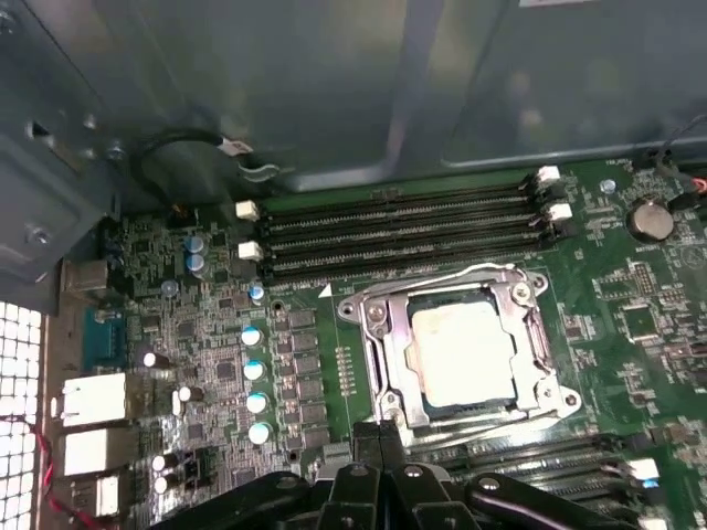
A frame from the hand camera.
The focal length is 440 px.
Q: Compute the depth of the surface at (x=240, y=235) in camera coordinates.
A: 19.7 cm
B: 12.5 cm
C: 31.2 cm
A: A
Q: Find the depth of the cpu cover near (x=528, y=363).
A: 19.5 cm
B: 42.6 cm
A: A
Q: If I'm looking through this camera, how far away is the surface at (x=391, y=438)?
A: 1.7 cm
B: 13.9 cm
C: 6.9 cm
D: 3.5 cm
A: B
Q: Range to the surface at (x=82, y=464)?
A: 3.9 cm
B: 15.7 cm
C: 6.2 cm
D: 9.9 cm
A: B
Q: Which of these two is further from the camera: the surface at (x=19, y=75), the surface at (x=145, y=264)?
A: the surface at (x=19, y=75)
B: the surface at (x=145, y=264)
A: B
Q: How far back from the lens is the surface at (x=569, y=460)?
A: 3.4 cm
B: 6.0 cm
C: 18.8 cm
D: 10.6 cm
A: C
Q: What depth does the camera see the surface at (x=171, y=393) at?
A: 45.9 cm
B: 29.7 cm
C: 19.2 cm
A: C
